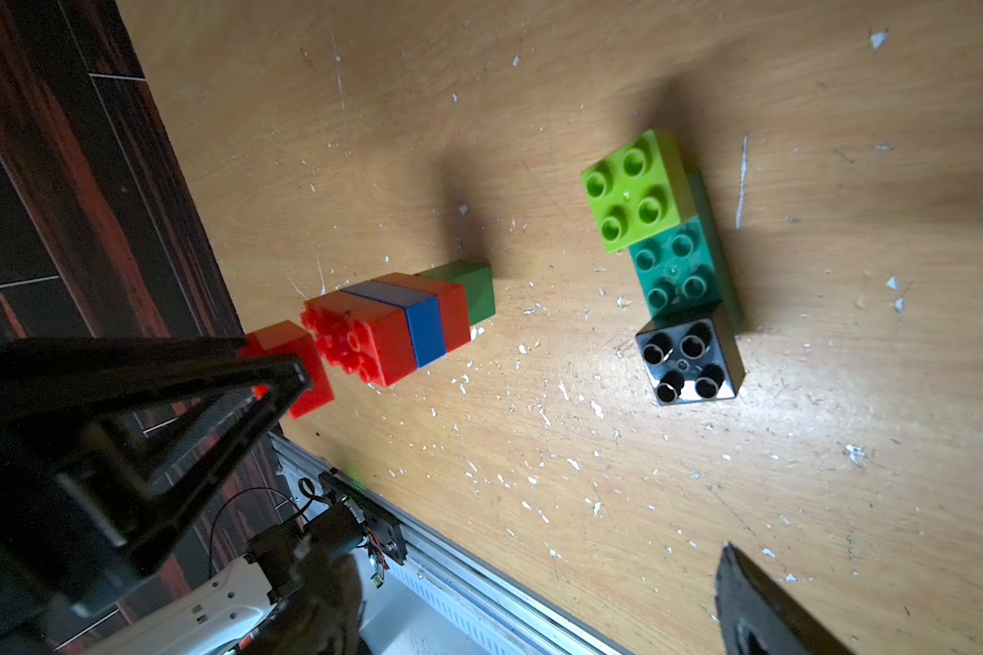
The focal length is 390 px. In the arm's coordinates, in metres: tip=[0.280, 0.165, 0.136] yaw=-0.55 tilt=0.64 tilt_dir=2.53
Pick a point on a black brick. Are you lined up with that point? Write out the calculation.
Black brick: at (688, 362)
Spot straight below the gripper: (664, 404)
Gap right in the image ≈ 0.005 m
Gap up in the image ≈ 0.018 m
Image right, in the arm's axes = (cos(yaw), sin(yaw)) = (cos(-0.55), sin(-0.55)) = (0.853, -0.523)
Image up, in the arm's axes = (-sin(yaw), cos(yaw)) = (0.523, 0.853)
Move = gap right · image right + gap up · image up = 0.005 · (0.853, -0.523) + 0.018 · (0.523, 0.853) = (0.014, 0.013) m
Goal = tip + move = (0.280, 0.165) + (0.014, 0.013) = (0.294, 0.178) m
Distance to move = √(0.014² + 0.013²) = 0.019 m
Lined up (within 0.02 m)? 0.019 < 0.02, so yes
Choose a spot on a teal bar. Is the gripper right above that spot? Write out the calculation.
Teal bar: at (684, 267)
Spot straight below the gripper: (664, 404)
Gap right in the image ≈ -0.007 m (measured in the arm's xy plane; from this camera angle, the point appears right of the landing spot)
Gap up in the image ≈ 0.047 m
Image right, in the arm's axes = (cos(yaw), sin(yaw)) = (cos(-0.55), sin(-0.55)) = (0.853, -0.523)
Image up, in the arm's axes = (-sin(yaw), cos(yaw)) = (0.523, 0.853)
Move = gap right · image right + gap up · image up = -0.007 · (0.853, -0.523) + 0.047 · (0.523, 0.853) = (0.019, 0.044) m
Goal = tip + move = (0.280, 0.165) + (0.019, 0.044) = (0.299, 0.209) m
Distance to move = √(0.019² + 0.044²) = 0.048 m
Lined up (within 0.02 m)? 0.048 ≥ 0.02, so no
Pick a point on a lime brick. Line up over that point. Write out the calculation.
Lime brick: at (634, 188)
Spot straight below the gripper: (664, 404)
Gap right in the image ≈ -0.023 m
Gap up in the image ≈ 0.076 m
Image right, in the arm's axes = (cos(yaw), sin(yaw)) = (cos(-0.55), sin(-0.55)) = (0.853, -0.523)
Image up, in the arm's axes = (-sin(yaw), cos(yaw)) = (0.523, 0.853)
Move = gap right · image right + gap up · image up = -0.023 · (0.853, -0.523) + 0.076 · (0.523, 0.853) = (0.020, 0.077) m
Goal = tip + move = (0.280, 0.165) + (0.020, 0.077) = (0.300, 0.242) m
Distance to move = √(0.020² + 0.077²) = 0.080 m
Lined up already (within 0.02 m)? 0.080 ≥ 0.02, so no
